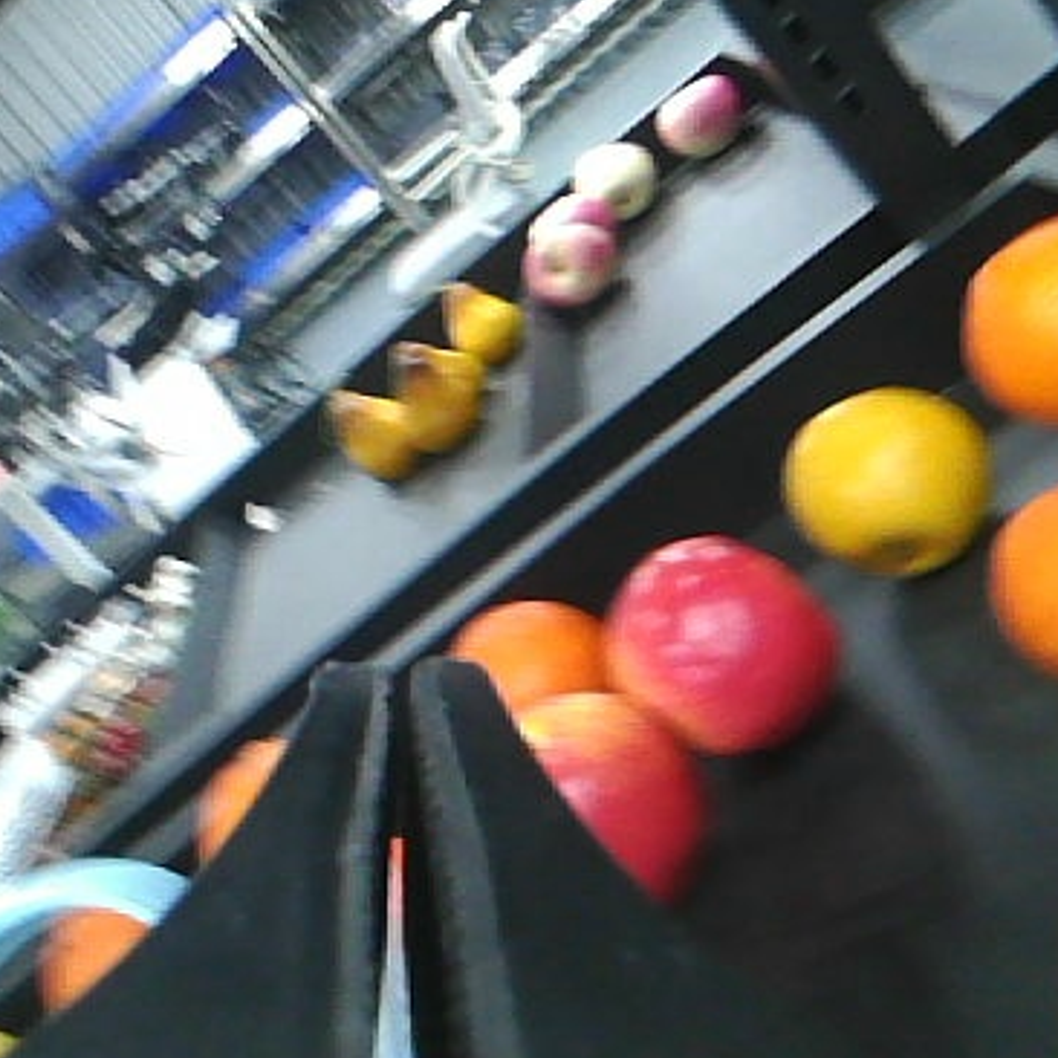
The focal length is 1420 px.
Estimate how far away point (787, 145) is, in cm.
134.5
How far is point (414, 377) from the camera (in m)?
1.35
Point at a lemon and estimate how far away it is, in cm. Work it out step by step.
Location: (888, 472)
Edges: (887, 388), (887, 573)
Size in pixels = 573 - 388 = 185 px
Physical size: about 8.4 cm
Distance = focal length * physical size / size in pixels = 1420 * 8.4 / 185 = 64.5 cm
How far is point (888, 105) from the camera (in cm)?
77.5
